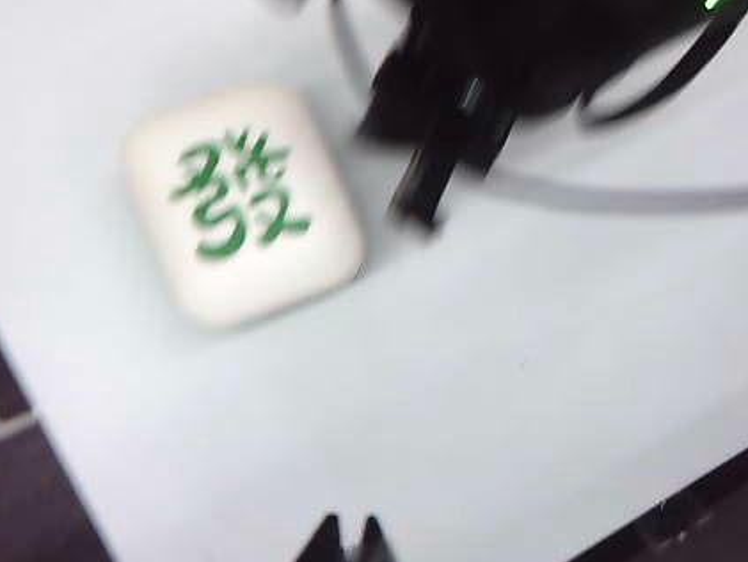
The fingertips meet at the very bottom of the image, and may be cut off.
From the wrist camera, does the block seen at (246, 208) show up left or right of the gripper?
Left.
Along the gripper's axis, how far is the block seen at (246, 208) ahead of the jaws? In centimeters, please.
About 23 cm.
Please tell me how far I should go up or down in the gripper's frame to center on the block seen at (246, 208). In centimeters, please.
Down: 8 cm.
